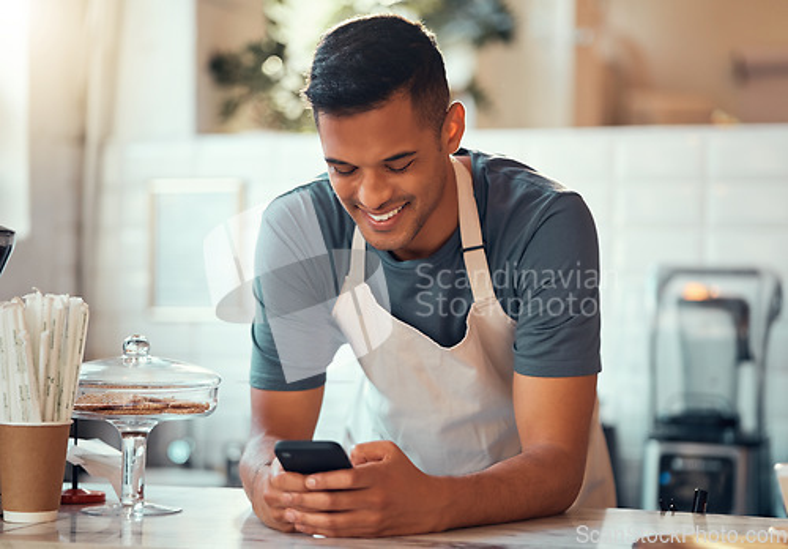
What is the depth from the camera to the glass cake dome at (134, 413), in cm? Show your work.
Opposite edges: (142, 335), (142, 516)
Real span parallel to the image plane ~ 19.0 cm
Span in the image = 516 - 335 = 181 px
Focal length ~ 1680 px
Distance = focal length * real span / span in the image = 1680 * 19.0 / 181 = 176.4 cm
